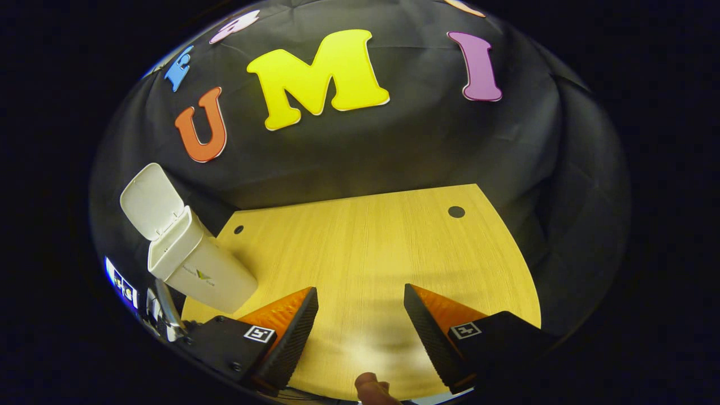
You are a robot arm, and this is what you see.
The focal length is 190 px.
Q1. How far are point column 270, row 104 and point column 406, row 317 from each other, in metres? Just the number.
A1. 0.717

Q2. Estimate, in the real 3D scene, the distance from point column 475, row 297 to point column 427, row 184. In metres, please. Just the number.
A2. 0.459

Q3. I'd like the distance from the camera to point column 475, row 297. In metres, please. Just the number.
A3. 0.293

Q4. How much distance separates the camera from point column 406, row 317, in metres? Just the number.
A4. 0.302

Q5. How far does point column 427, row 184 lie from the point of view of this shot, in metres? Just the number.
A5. 0.629

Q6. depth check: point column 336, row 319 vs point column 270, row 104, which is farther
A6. point column 270, row 104

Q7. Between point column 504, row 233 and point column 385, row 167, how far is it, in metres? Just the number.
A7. 0.446

